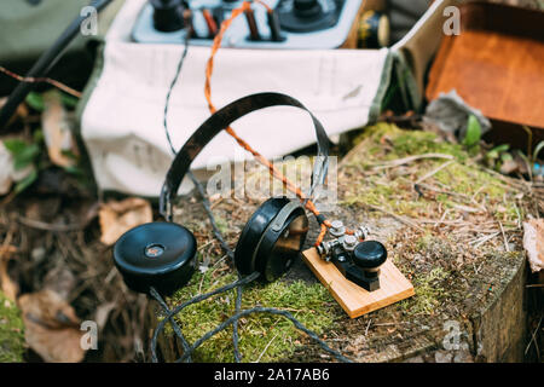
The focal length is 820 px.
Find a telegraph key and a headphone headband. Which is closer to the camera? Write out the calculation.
Telegraph key: pixel (354, 255), depth ~ 58.8 cm
Headphone headband: pixel (224, 123), depth ~ 65.8 cm
Depths: 58.8 < 65.8
Closer: telegraph key
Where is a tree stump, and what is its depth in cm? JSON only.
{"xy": [418, 236], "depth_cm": 66.4}
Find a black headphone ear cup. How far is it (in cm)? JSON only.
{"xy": [156, 256], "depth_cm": 61.9}
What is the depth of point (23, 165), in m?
0.92
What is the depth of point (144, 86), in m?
0.83
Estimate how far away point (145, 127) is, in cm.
80.0
